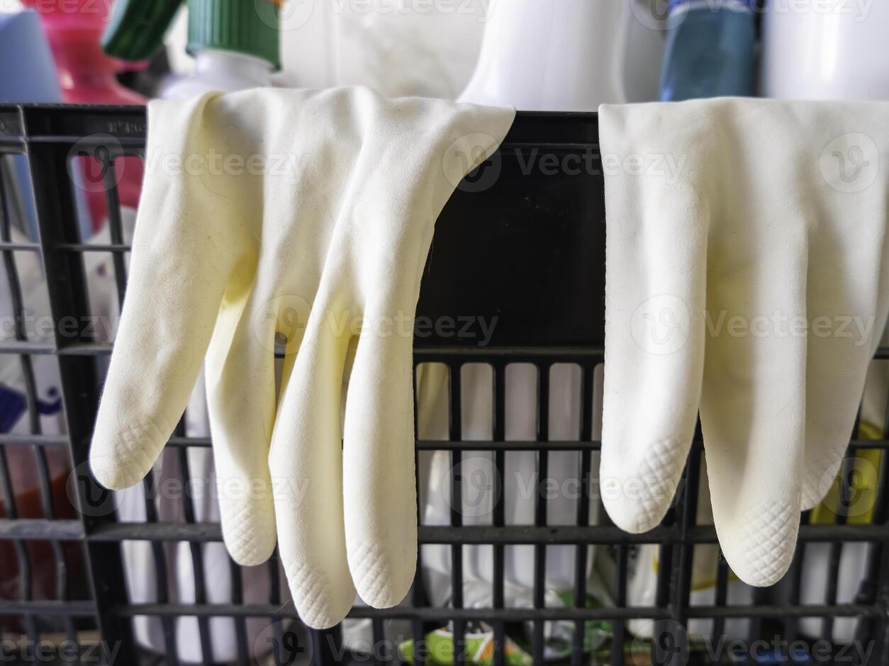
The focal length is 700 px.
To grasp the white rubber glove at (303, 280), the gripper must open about 9.9 centimetres.
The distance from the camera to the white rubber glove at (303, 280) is 24.8 centimetres.
